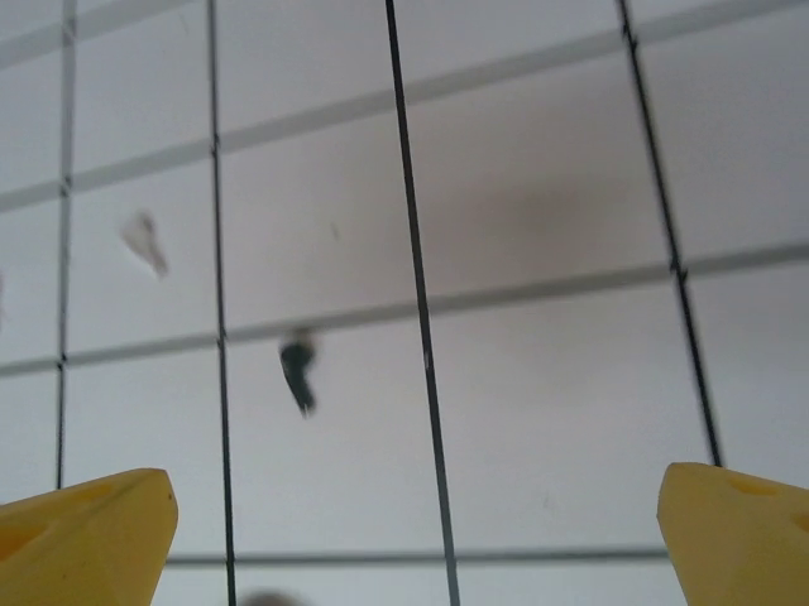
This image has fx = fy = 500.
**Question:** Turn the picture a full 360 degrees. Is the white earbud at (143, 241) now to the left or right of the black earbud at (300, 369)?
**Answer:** left

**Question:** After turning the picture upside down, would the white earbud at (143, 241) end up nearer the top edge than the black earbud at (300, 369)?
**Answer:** no

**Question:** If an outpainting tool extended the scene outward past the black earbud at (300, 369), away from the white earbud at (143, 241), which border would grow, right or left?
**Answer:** right

